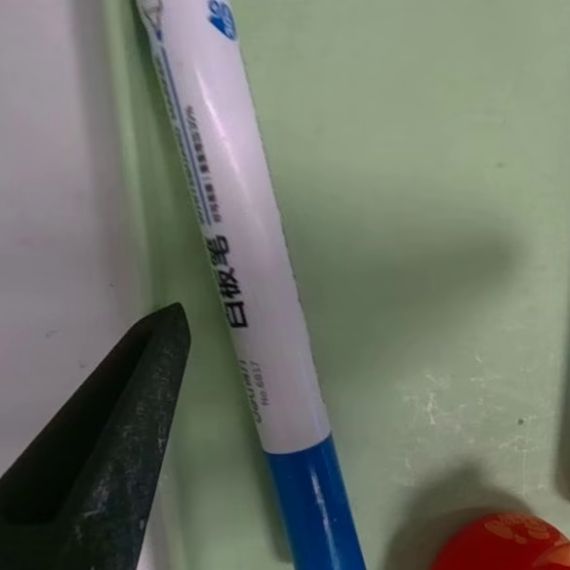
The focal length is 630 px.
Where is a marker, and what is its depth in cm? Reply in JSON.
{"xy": [215, 123], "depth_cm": 12.0}
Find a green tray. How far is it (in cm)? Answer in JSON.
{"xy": [436, 103], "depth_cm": 14.3}
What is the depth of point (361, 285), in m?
0.148
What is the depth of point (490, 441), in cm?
16.6
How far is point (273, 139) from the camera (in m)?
0.136
